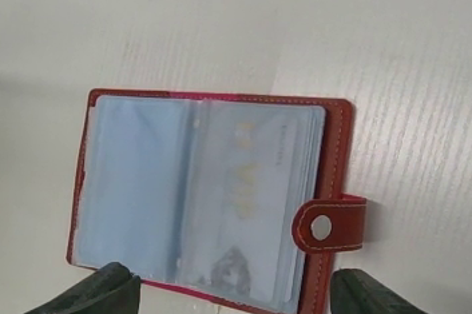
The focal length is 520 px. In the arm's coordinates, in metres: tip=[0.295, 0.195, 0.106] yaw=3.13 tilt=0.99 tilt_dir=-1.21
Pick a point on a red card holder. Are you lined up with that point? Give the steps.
Red card holder: pixel (329, 221)
Where the gripper would land, going straight down: (349, 263)
Gap right in the image ≈ 0.003 m
Gap up in the image ≈ 0.018 m
Image right, in the arm's axes = (cos(yaw), sin(yaw)) = (cos(3.13), sin(3.13)) = (-1.000, 0.012)
Image up, in the arm's axes = (-sin(yaw), cos(yaw)) = (-0.012, -1.000)
Move = gap right × image right + gap up × image up = 0.003 × (-1.000, 0.012) + 0.018 × (-0.012, -1.000) = (-0.003, -0.018) m
Goal = tip + move = (0.295, 0.195) + (-0.003, -0.018) = (0.292, 0.177) m
Distance to move = √((-0.003)² + (-0.018)²) = 0.018 m
Lined up (within 0.02 m)? 0.018 < 0.02, so yes
